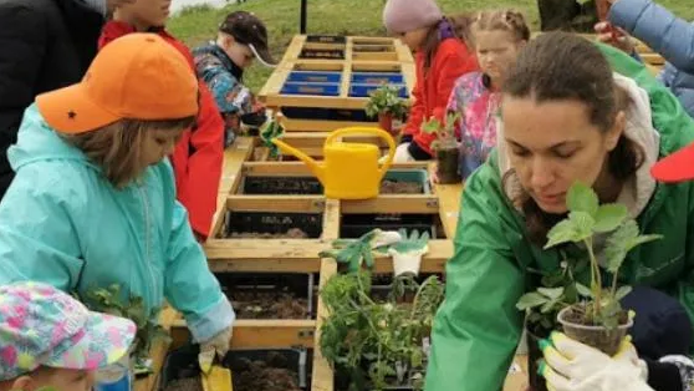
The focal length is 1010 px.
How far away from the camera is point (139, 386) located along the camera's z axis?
2498mm

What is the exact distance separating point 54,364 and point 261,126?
344 cm

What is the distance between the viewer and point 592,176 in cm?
203

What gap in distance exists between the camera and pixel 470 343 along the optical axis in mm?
2053

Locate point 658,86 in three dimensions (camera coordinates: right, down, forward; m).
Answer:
(0.70, -0.25, 2.30)

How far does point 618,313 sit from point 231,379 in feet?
4.48

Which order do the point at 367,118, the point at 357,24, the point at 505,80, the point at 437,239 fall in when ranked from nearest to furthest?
1. the point at 505,80
2. the point at 437,239
3. the point at 367,118
4. the point at 357,24

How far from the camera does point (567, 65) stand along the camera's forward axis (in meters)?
1.95

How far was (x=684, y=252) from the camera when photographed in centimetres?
234

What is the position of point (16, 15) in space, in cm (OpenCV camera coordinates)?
(-100, -54, 302)

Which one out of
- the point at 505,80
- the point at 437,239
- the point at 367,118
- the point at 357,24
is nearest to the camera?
the point at 505,80

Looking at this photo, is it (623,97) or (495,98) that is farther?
(495,98)

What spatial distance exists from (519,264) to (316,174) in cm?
252

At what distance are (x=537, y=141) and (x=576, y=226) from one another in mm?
288

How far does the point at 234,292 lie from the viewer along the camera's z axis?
3683mm

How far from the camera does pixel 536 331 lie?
223 centimetres

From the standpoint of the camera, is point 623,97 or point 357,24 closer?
point 623,97

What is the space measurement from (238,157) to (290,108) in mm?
1637

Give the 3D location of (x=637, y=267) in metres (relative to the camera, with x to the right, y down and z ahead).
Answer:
(0.66, 0.16, 2.30)

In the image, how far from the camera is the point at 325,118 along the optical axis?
22.3 feet

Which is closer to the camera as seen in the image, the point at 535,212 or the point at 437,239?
the point at 535,212

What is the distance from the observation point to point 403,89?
719 centimetres

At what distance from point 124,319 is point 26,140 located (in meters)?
0.57
